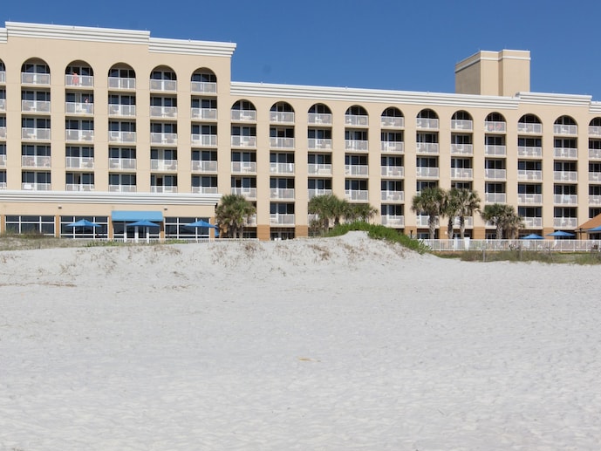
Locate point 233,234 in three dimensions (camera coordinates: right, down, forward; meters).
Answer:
(-5.71, 0.73, 54.13)

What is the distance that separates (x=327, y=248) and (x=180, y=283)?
834 centimetres

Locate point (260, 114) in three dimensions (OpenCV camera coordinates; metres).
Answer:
(-3.75, -10.33, 59.40)

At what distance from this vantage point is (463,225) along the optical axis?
56299 millimetres

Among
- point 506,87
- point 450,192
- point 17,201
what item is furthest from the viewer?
point 506,87

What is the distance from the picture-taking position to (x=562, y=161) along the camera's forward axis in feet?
227

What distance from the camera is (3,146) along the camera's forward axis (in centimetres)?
5219

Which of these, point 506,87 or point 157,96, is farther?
point 506,87

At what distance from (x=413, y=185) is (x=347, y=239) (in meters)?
34.0

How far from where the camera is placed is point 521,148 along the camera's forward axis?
67577 millimetres

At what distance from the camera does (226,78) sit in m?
57.0

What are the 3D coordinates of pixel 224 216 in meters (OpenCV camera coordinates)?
(-6.32, -0.73, 53.03)

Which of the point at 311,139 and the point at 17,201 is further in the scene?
the point at 311,139

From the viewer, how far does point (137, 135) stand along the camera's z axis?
54.7 metres

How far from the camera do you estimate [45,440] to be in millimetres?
6791

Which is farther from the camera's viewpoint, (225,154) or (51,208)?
(225,154)

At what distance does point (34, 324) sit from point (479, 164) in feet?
187

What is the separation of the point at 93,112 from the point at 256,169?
51.0ft

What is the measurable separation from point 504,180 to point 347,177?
54.7 feet

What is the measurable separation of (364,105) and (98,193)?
90.2 ft

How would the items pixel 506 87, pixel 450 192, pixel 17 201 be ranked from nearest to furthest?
pixel 17 201 < pixel 450 192 < pixel 506 87

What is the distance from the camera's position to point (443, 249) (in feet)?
145

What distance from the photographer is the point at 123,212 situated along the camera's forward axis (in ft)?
158
